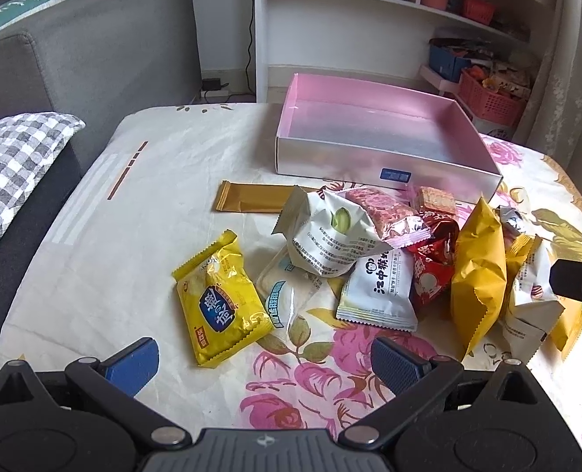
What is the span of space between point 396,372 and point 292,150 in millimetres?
252

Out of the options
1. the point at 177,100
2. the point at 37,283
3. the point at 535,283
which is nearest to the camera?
the point at 535,283

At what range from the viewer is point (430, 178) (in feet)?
1.050

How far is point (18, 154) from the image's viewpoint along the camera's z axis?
0.281 m

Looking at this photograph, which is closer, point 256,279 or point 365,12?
point 256,279

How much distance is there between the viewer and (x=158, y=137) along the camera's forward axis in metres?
0.387

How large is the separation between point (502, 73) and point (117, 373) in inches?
45.44

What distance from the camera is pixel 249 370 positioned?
0.207m

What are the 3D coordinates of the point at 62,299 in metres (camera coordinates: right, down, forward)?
(-0.196, 0.052, 0.229)

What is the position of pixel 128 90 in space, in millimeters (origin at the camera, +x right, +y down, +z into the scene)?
(-329, -312, 575)

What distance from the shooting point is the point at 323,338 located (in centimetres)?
22.7

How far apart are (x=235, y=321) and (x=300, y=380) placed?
6.0cm

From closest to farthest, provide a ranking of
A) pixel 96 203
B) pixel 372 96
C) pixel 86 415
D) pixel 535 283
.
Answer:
pixel 86 415 < pixel 535 283 < pixel 96 203 < pixel 372 96

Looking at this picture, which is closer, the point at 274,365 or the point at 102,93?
the point at 274,365

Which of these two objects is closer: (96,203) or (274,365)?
(274,365)

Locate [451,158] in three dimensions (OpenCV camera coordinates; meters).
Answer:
(0.215, -0.106, 0.394)

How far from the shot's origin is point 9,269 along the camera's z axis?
26.8 cm

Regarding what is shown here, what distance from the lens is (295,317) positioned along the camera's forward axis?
0.774 ft

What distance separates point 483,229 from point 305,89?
0.334m

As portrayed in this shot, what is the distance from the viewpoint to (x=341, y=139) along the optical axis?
396 millimetres

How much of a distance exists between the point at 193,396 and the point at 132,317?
0.264 feet

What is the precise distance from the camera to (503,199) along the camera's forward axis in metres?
0.352

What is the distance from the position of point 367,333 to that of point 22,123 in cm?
47.4
